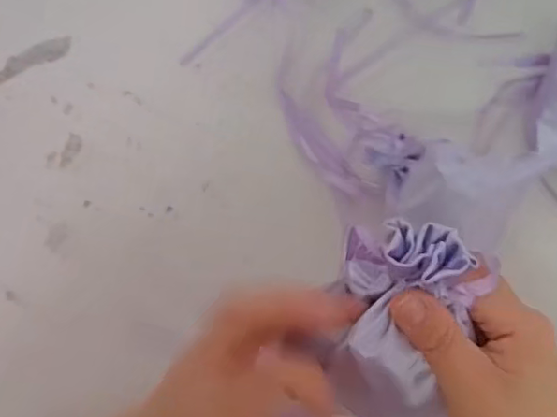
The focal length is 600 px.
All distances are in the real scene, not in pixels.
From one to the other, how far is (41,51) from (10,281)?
17.8 cm

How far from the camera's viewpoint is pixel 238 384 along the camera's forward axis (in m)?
0.268

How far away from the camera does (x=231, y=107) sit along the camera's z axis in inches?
18.12

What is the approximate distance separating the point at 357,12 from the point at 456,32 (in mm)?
82

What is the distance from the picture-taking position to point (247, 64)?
1.533 feet

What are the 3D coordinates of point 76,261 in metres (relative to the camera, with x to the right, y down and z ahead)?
(-0.131, 0.033, 0.433)

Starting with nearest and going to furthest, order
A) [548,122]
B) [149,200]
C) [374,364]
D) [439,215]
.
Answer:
[374,364] < [439,215] < [548,122] < [149,200]

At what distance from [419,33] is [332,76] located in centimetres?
8.2

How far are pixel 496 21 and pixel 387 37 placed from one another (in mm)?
93

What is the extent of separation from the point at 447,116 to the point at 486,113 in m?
0.031

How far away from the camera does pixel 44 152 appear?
45.9 centimetres

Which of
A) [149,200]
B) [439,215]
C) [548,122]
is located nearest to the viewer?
[439,215]

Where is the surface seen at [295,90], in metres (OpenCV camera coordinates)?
(0.015, -0.091, 0.455)

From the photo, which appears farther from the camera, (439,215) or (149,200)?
(149,200)

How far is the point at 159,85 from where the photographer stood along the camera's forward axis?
1.550 ft

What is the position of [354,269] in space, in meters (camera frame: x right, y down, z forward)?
(0.040, 0.030, 0.304)

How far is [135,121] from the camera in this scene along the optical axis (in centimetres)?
46.5

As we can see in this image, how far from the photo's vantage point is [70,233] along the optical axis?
1.437ft

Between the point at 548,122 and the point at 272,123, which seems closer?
the point at 548,122

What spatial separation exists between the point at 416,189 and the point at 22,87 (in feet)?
1.015

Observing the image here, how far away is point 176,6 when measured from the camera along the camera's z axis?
19.68 inches

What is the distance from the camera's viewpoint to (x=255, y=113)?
0.456m

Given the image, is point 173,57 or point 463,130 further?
point 173,57
